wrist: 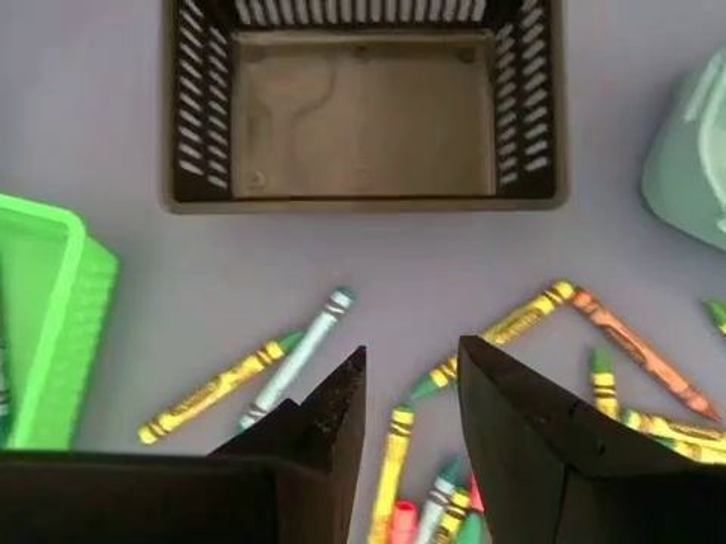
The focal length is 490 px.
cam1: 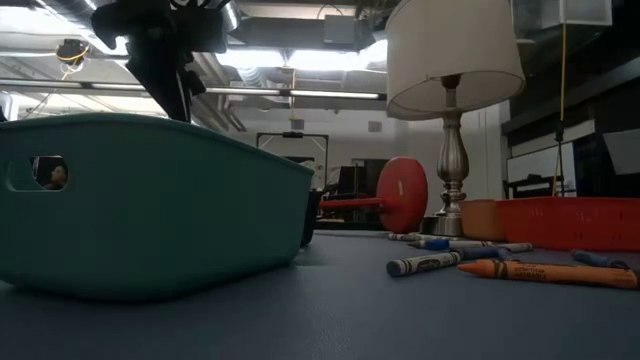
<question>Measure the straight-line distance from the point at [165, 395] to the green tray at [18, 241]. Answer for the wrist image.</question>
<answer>That's roughly 10.5 centimeters.</answer>
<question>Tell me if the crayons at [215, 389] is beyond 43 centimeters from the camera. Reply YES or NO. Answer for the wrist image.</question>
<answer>NO.</answer>
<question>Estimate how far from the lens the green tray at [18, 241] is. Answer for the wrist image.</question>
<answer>It's roughly 23.5 centimeters from the lens.</answer>
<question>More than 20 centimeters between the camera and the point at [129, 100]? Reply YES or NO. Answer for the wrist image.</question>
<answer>YES.</answer>
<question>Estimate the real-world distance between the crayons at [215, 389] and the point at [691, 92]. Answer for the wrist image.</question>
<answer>Roughly 25.2 centimeters.</answer>
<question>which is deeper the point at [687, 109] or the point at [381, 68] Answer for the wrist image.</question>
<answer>The point at [381, 68] is more distant.</answer>
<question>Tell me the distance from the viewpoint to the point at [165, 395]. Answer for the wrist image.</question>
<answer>That's 23.5 centimeters.</answer>
